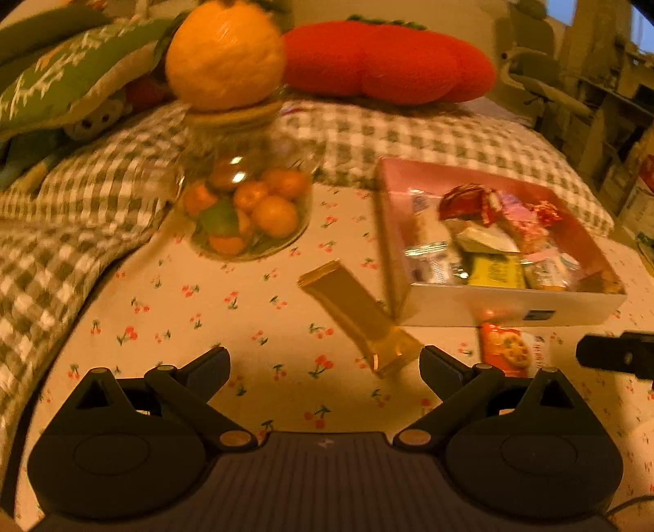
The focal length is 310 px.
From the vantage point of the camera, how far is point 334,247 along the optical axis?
28.3 cm

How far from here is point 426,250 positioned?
0.241 meters

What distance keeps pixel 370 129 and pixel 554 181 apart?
284mm

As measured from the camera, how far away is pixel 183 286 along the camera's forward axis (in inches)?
9.58

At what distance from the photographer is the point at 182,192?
227 mm

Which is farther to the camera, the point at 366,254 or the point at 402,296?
the point at 366,254

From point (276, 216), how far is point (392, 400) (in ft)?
0.582

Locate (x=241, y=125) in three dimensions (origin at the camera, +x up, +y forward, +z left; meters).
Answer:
(0.115, 0.203, 0.062)

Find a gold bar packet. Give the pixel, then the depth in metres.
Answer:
(359, 316), 0.217 metres

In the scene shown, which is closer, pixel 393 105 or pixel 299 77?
pixel 299 77

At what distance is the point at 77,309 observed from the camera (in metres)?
0.179

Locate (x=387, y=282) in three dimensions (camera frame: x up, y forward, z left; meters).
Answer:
(-0.004, 0.254, -0.053)

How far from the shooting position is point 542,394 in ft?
0.225

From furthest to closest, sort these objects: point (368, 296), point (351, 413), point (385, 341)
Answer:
1. point (368, 296)
2. point (385, 341)
3. point (351, 413)

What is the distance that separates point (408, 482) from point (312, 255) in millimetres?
238

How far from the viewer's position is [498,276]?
0.751 ft

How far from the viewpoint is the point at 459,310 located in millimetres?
207

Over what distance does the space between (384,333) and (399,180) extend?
0.210 meters
